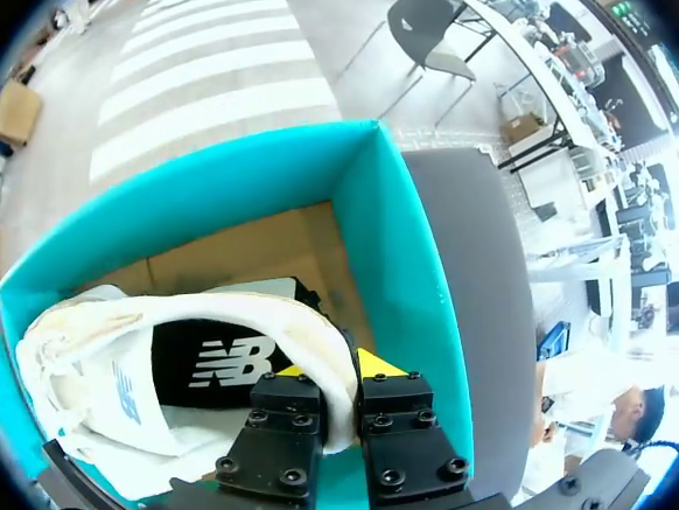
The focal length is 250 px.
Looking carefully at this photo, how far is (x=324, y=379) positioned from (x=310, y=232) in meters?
0.187

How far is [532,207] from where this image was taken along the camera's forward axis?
1500mm

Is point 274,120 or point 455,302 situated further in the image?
point 274,120

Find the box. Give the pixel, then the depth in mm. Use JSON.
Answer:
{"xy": [407, 266], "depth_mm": 156}

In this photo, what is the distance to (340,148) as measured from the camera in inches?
5.93

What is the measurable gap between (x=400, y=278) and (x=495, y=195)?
0.301 m

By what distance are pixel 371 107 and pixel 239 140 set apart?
137.9 centimetres

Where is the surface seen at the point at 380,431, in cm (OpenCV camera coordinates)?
(1.3, 5.5, 6.2)

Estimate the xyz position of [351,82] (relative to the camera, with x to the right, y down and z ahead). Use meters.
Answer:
(0.070, -1.044, 1.218)

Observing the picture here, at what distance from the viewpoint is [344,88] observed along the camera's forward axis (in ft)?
3.938

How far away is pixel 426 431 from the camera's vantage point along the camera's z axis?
59mm

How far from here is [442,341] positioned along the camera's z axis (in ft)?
0.458

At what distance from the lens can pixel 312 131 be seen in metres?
0.123

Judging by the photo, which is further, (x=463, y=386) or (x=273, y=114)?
(x=273, y=114)

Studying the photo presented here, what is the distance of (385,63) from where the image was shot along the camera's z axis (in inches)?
51.90

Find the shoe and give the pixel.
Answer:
(128,347)

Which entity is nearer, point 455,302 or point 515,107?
point 455,302

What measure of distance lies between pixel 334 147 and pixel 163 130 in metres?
1.313

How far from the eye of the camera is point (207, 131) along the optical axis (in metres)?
0.966
